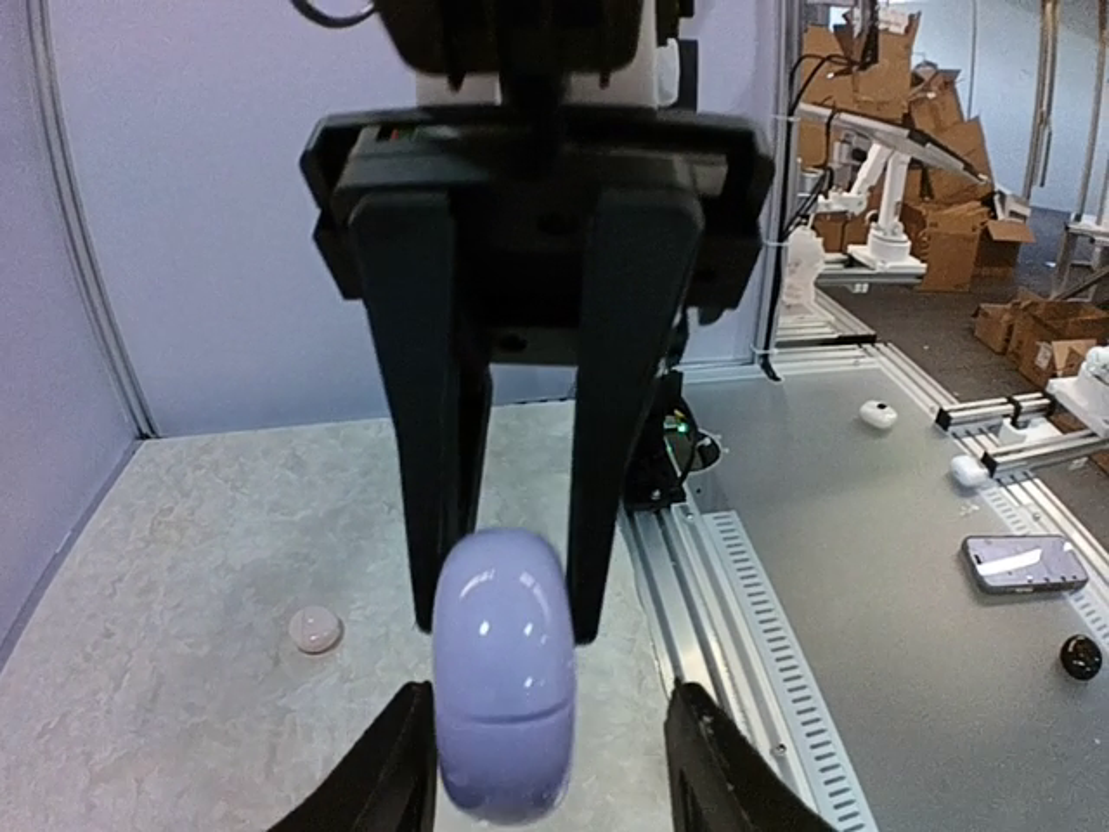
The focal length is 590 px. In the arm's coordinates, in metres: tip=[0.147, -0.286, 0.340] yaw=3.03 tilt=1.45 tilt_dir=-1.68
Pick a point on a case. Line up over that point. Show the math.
Case: pixel (503, 685)
Spot straight below the gripper: (551, 713)
Error right in the image: about -0.005 m
Error up in the image: about -0.011 m (as if seen from straight overhead; perspective puts the point's pixel above the landing spot)
Image right, in the arm's axes = (cos(yaw), sin(yaw)) = (cos(3.03), sin(3.03)) = (-0.994, 0.111)
Image up, in the arm's axes = (-sin(yaw), cos(yaw)) = (-0.111, -0.994)
Move = error right * image right + error up * image up = -0.005 * (-0.994, 0.111) + (-0.011) * (-0.111, -0.994) = (0.006, 0.010) m
Target = tip + move = (0.147, -0.286) + (0.006, 0.010) = (0.153, -0.276) m
Length of the move = sqrt(0.006^2 + 0.010^2) = 0.012 m
Lined up before moving (within 0.02 m)? 0.012 < 0.02, so yes
